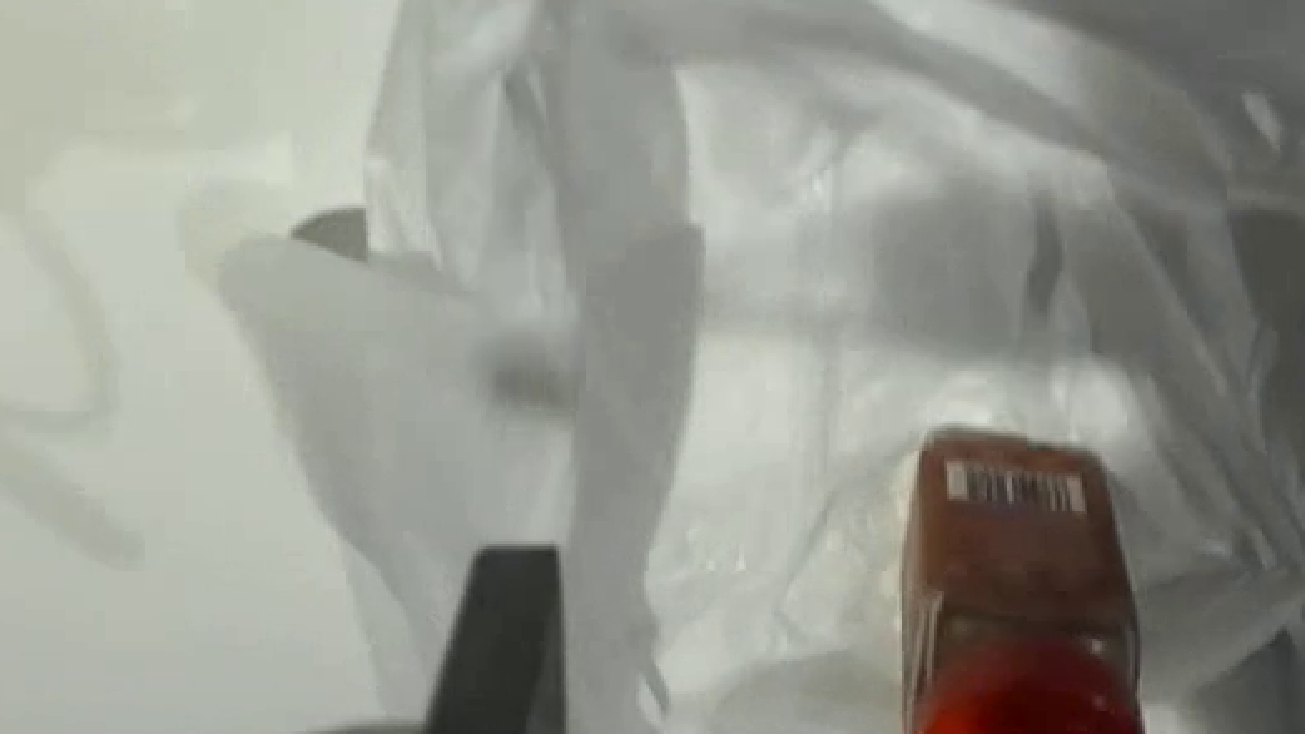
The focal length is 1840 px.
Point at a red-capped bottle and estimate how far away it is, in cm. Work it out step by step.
Position in the image: (1023, 617)
Edges: (905, 653), (1138, 653)
Size in the image = 1138 - 905 = 233 px
True size ≈ 4.6 cm
Depth = focal length × true size / size in the image = 1840 × 4.6 / 233 = 36.3 cm
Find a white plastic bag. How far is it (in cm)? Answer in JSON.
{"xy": [912, 129], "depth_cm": 40.2}
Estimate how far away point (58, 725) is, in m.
0.497
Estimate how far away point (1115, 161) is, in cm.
39.8
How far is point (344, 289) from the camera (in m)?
0.433
